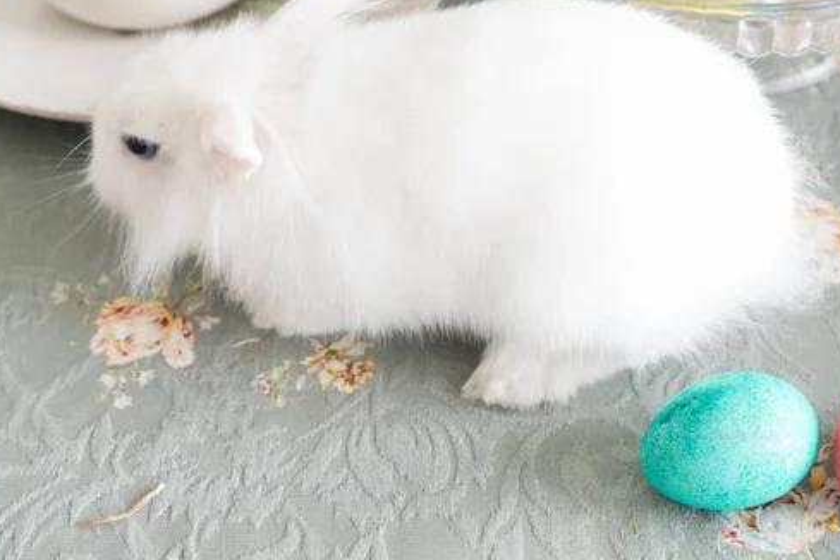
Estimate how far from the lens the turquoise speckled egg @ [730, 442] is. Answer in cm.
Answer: 57.5 centimetres
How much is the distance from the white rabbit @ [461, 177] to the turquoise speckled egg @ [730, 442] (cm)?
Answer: 11.5 centimetres
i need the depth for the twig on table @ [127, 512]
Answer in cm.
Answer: 61.3 centimetres
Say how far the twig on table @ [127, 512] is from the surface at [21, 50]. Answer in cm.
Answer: 21.8 centimetres
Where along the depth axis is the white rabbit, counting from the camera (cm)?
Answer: 60.4 centimetres
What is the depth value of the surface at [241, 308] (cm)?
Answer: 67.9 centimetres
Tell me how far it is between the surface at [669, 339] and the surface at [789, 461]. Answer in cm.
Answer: 6.6 centimetres
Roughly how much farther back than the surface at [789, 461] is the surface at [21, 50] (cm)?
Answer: 16.7 centimetres
